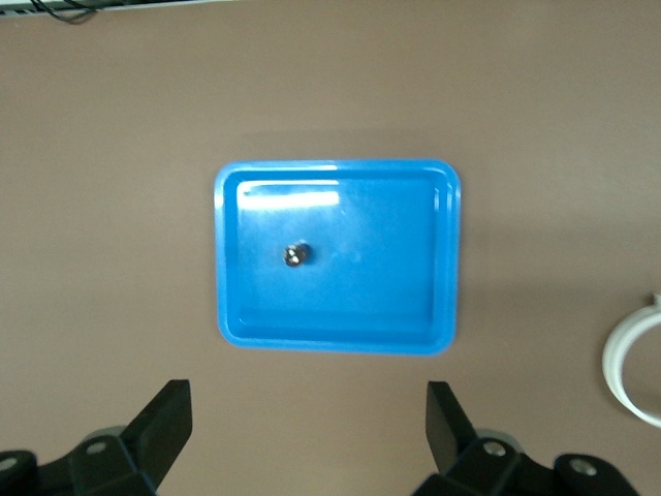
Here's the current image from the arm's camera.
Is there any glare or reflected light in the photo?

Yes, a bright reflection shows in the upper left part of the blue tray.

How far does the camera sit from the point at 105,312 in centimeters? A rough figure will do.

63 cm

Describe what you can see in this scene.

A shallow blue tray sits on a plain tan surface with a small, shiny, dark metallic object inside it. Two black gripper fingers reach in from the bottom of the view. Part of a white curved object shows at the right edge, and a dark cable is at the top left.

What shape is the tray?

The tray is a rectangle with rounded corners.

what is distance of the blue tray near 336,337 to the camera
Measure in centimeters. A rough figure will do.

57 cm

What's the depth to the point at 167,242 in centimeters? A rough figure will do.

60 cm

